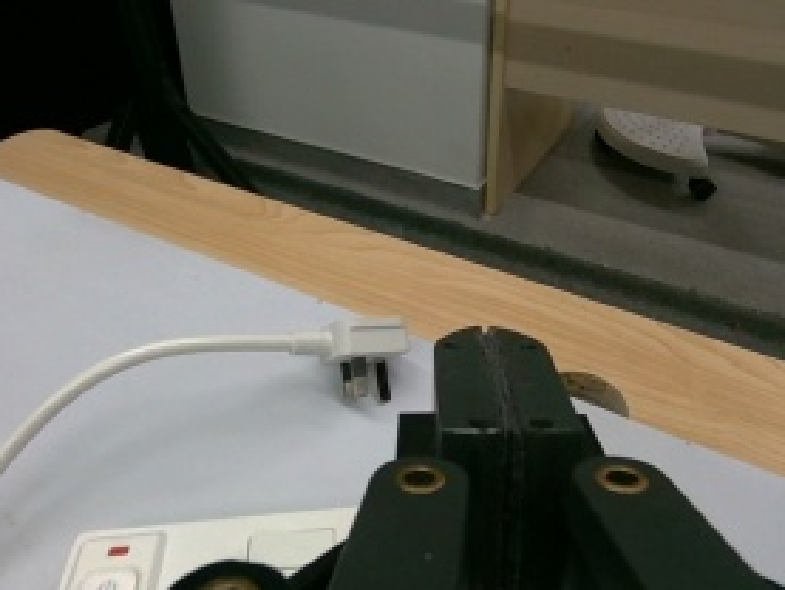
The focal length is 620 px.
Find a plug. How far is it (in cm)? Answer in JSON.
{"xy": [369, 338], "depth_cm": 27.2}
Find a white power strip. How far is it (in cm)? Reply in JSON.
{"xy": [126, 563], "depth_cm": 20.5}
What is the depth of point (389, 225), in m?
1.576
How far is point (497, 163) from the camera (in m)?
1.482
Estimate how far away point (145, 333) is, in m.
0.327
